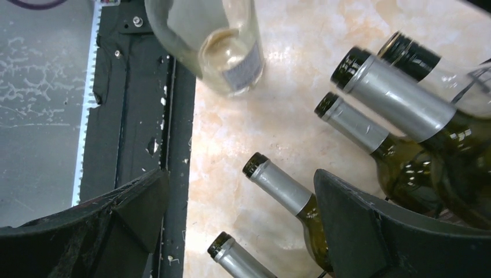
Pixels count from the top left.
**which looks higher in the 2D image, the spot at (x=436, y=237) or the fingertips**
the fingertips

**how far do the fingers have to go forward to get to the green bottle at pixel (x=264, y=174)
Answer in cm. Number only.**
5.2

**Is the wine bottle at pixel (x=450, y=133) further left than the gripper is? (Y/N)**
N

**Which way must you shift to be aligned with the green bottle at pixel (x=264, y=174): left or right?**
right

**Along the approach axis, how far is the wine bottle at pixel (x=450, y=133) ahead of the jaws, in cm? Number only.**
1.2

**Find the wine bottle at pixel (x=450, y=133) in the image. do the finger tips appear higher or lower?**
lower

